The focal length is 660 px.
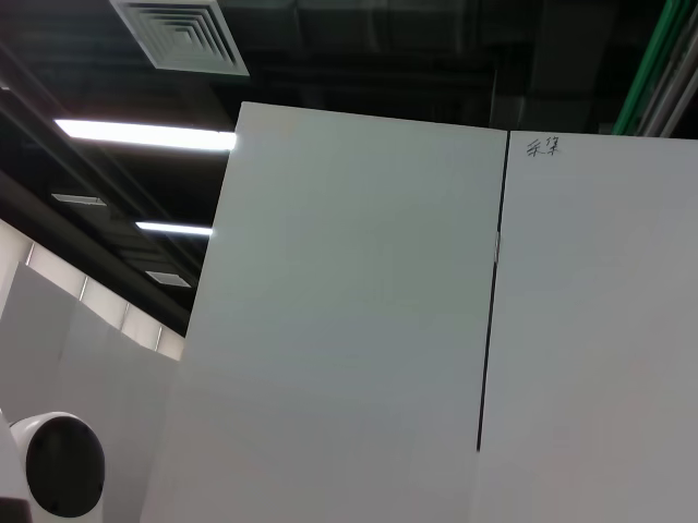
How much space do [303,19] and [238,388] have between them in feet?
7.306

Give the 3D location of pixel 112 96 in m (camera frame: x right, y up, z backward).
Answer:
(-1.379, 0.948, -3.775)

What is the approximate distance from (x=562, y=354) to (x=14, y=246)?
17.518 feet

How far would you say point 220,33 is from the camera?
9.196 ft

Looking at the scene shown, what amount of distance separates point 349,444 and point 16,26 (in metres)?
3.315

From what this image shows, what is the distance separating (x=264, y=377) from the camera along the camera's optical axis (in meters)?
0.823

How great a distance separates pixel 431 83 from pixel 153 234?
3093 mm

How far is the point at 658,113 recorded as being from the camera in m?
2.597

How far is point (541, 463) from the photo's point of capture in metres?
0.762

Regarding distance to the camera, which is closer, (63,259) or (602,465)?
(602,465)

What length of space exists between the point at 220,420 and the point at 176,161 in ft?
12.242

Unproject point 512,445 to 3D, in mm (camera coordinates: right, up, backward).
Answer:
(181, -212, -772)

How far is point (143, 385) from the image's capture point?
104.70 inches

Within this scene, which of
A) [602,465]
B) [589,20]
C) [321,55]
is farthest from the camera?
[321,55]

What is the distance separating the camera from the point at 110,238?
573.2 cm

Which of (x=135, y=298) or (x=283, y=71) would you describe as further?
(x=135, y=298)

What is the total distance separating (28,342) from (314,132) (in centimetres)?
149.7

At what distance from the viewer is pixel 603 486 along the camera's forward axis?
2.454 ft

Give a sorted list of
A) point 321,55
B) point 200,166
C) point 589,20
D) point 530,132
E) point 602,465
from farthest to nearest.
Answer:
point 200,166 > point 321,55 > point 589,20 > point 530,132 > point 602,465

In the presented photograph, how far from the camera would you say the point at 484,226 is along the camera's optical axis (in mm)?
868

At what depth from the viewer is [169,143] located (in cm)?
387.4

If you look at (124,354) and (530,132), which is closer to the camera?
(530,132)

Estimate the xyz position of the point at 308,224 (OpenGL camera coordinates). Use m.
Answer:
(-0.065, 0.052, -0.891)
